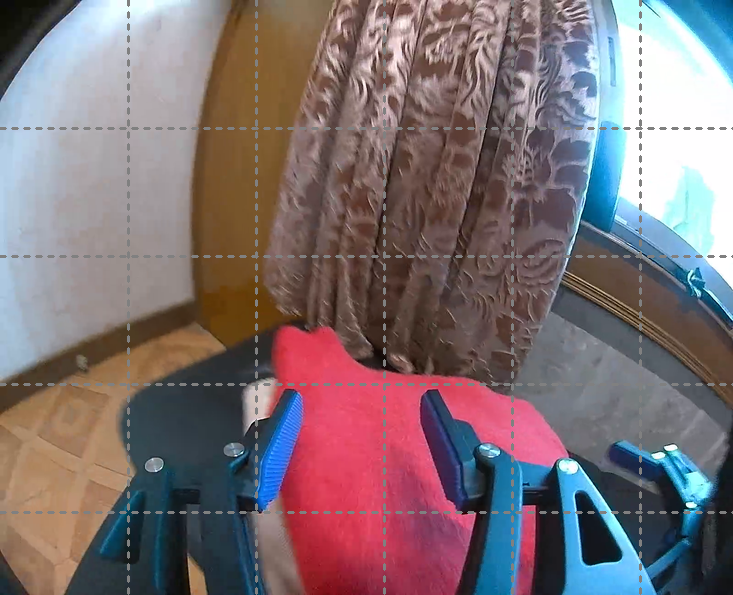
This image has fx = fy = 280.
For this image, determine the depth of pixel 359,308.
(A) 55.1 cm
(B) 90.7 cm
A
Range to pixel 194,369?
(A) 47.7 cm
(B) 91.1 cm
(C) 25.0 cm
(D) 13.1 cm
A
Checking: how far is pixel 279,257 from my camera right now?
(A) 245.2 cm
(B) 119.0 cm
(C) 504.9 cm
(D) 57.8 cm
D
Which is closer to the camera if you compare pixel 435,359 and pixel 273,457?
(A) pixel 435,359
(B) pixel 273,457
B
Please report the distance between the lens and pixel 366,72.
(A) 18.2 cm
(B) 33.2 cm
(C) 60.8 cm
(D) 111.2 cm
B
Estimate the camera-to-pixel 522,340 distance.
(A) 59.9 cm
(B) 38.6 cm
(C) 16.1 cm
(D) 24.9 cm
B
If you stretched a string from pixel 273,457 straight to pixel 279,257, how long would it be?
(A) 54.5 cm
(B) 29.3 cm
A
